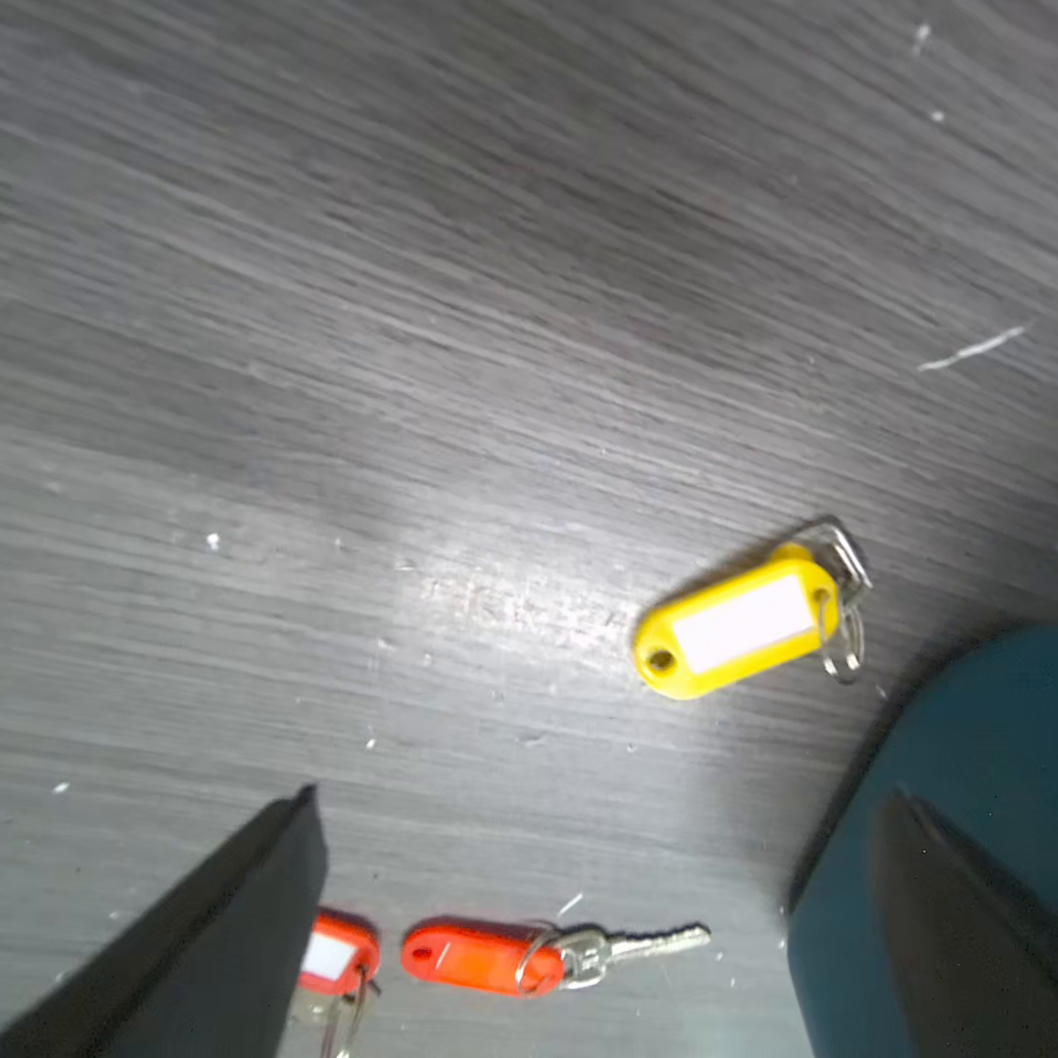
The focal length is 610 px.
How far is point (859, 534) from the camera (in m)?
0.143
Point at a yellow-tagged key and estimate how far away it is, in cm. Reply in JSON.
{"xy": [742, 625], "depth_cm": 14.3}
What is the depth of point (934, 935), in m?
0.079
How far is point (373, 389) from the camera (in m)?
0.115
